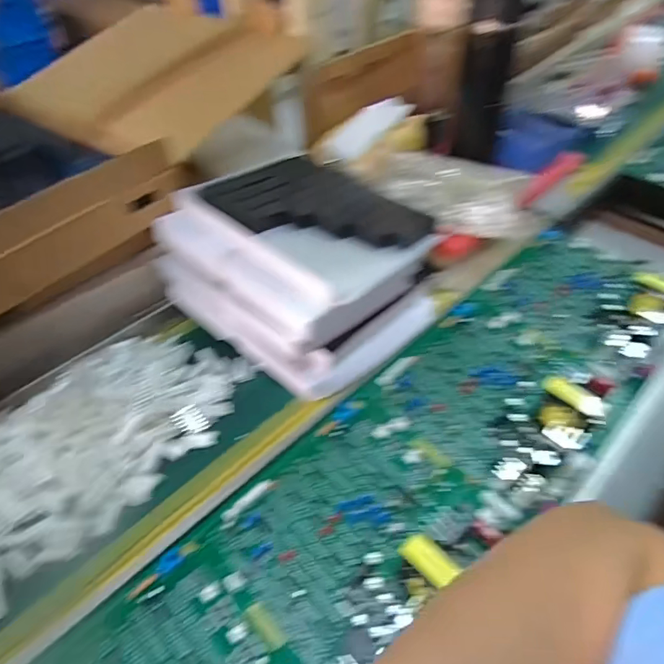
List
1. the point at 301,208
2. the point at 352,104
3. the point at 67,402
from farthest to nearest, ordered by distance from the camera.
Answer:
the point at 352,104 → the point at 301,208 → the point at 67,402

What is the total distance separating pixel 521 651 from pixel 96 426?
33.1 centimetres

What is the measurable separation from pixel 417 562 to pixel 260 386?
0.687ft

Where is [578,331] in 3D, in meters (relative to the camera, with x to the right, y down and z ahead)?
(0.251, -0.001, 0.471)

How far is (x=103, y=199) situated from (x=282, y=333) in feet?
0.642

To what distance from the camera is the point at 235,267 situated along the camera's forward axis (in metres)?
0.397

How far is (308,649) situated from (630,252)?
681mm

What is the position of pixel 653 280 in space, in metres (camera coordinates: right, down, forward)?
(0.317, -0.050, 0.457)

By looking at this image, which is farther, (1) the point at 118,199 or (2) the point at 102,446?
(1) the point at 118,199

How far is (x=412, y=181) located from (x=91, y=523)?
0.467 m

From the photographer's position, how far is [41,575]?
329 mm

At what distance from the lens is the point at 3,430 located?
14.76 inches

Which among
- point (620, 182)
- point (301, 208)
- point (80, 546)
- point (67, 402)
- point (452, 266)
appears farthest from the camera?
point (620, 182)

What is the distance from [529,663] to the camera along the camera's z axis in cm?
21.7

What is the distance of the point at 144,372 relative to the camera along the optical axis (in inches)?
16.49

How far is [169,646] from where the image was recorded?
0.308 m

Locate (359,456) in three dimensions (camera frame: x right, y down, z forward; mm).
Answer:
(23, 106, 392)

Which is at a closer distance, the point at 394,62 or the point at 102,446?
the point at 102,446

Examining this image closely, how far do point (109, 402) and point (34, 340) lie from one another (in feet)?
0.341

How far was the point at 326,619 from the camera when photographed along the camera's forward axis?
312mm

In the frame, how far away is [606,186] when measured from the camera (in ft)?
2.222

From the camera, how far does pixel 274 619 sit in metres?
0.314

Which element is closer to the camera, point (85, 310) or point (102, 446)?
point (102, 446)
